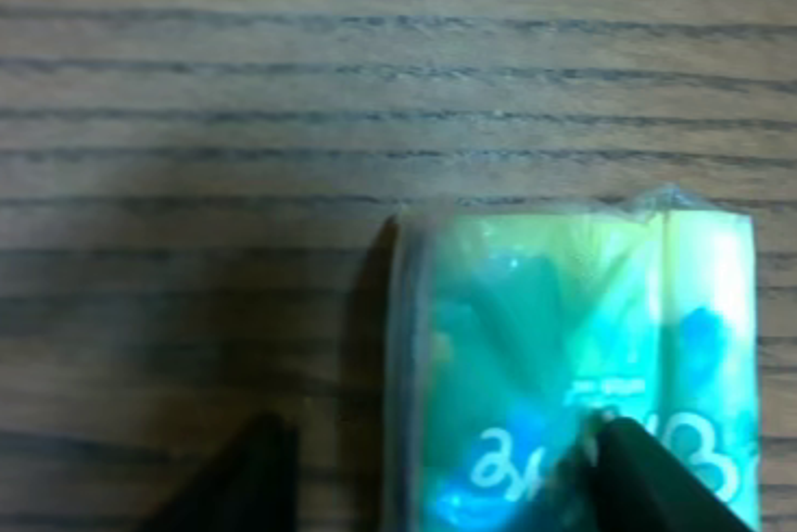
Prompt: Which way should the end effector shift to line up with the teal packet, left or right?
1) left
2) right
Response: 2

